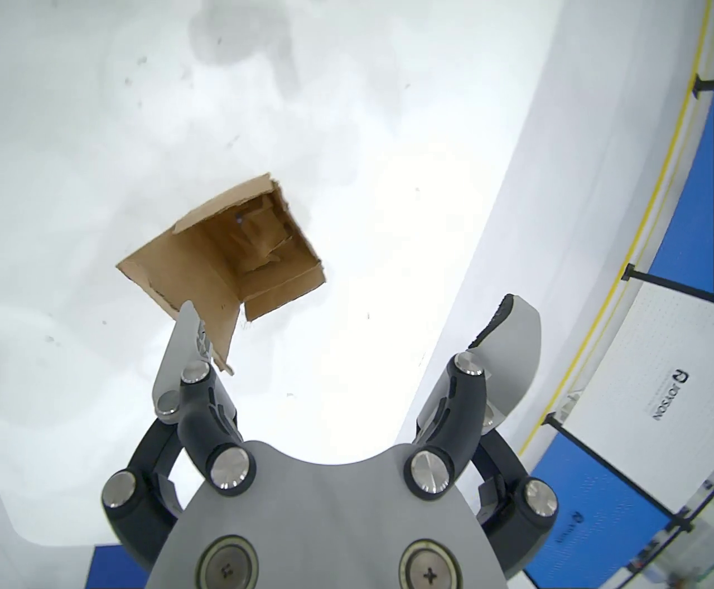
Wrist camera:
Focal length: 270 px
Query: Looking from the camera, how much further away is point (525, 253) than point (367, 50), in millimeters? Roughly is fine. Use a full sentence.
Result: The extra depth of point (525, 253) over point (367, 50) is 1132 mm.
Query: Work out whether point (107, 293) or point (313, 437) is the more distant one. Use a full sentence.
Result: Measured from the camera, the farther of point (107, 293) and point (313, 437) is point (313, 437).
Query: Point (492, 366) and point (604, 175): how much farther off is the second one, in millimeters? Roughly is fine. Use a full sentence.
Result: The distance from the camera to point (604, 175) exceeds that to point (492, 366) by 1310 mm.
